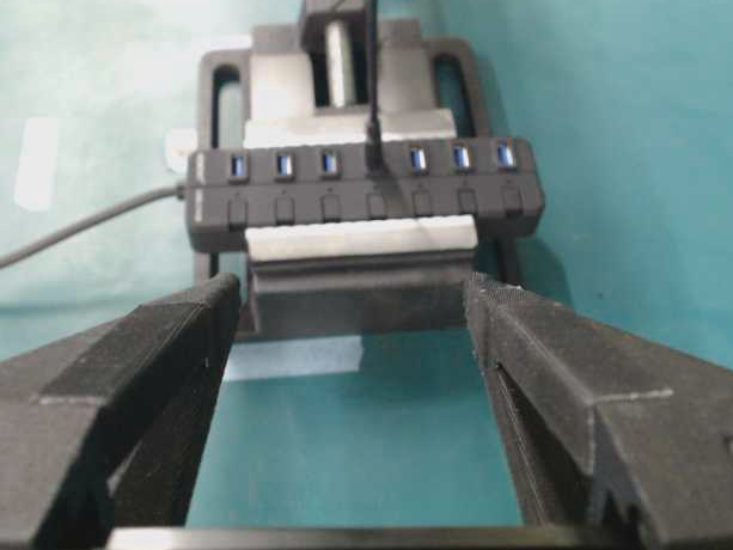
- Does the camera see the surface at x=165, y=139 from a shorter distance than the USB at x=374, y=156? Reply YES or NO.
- NO
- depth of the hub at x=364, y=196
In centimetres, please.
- It's 35 centimetres away.
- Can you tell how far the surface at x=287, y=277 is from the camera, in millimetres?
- Estimated at 338 millimetres.
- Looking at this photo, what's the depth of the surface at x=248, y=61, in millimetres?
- Its depth is about 453 millimetres.
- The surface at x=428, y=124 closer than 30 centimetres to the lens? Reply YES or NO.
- NO
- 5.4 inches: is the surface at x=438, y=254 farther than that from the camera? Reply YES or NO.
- YES
